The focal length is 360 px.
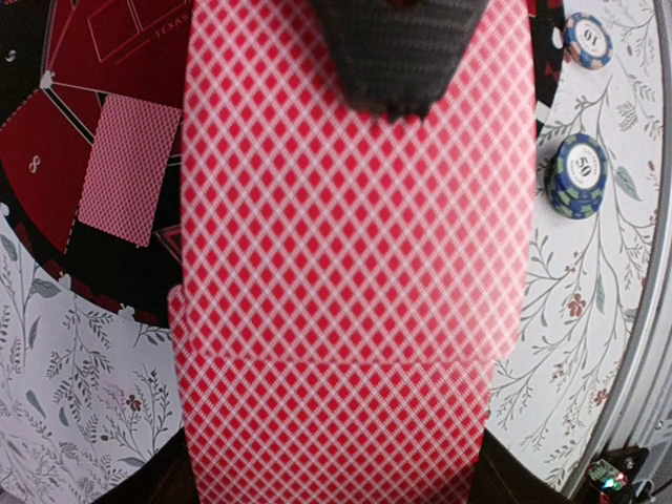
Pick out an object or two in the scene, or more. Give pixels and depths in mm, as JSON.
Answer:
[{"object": "top card", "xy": [347, 209], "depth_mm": 57}, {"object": "dealt card", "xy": [128, 167], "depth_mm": 197}]

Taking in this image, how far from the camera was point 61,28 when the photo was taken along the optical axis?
18.2 cm

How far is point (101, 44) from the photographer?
0.605ft

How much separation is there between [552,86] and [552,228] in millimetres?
90

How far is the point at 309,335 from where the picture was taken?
2.42 inches

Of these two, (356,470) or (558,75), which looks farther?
(558,75)

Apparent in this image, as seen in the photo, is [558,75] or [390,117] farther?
[558,75]

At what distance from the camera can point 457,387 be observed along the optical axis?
0.064 m

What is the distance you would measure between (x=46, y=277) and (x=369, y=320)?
27.2 centimetres

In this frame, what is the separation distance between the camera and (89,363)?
22.2 centimetres

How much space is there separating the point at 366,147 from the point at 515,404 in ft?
0.780

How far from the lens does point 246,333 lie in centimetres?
6.1

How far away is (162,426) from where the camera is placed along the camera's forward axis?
22.7 cm

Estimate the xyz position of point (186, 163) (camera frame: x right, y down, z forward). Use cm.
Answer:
(-2.4, -1.4, 5.5)

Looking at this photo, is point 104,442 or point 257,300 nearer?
point 257,300

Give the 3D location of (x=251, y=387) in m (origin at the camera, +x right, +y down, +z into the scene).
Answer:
(-0.015, 0.027, 0.063)

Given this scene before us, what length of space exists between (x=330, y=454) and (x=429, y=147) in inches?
2.41

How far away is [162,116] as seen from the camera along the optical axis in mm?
191
